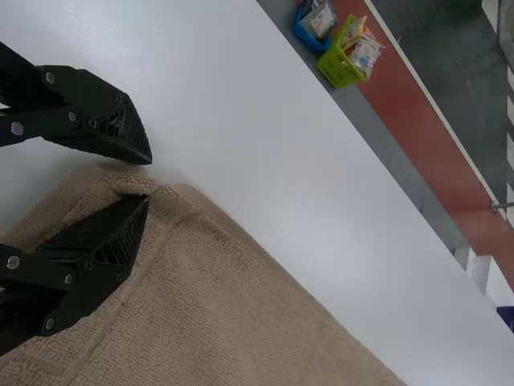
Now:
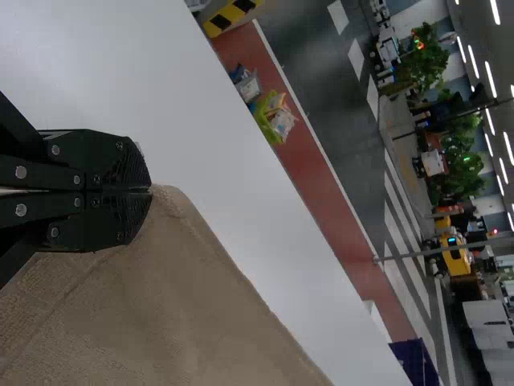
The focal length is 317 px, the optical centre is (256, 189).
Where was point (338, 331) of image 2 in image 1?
[441, 347]
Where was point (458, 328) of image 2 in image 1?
out of view
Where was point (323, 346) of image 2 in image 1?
[415, 377]
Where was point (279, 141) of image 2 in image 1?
[361, 78]
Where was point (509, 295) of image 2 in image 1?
out of view
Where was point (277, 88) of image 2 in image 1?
[357, 11]
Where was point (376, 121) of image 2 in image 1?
[495, 33]
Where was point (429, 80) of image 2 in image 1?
out of view
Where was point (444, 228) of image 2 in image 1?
out of view
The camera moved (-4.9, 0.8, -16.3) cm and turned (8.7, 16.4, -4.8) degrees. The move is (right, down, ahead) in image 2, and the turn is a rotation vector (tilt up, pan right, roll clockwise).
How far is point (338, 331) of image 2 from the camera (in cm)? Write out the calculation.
Same point in image 1: (441, 347)
Lens distortion: small
Corrected for the turn = (441, 347) rotated by (-8.7, -16.4, 4.8) degrees = (330, 401)
Disparity in y = 401 − 331 = 70 px
Pixels from centre = 401 − 189 = 212 px
Depth = (focal length × move down − pixels from centre × move ahead) ÷ disparity = (317 × 0.8 − 212 × (-16.3)) ÷ 70 = (253.6 − (-3455.6)) ÷ 70 = 3709.2 ÷ 70 = 53.0 cm
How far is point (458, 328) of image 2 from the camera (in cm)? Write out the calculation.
Same point in image 1: out of view, so can't triangulate
Estimated depth ≈ 737.3 cm
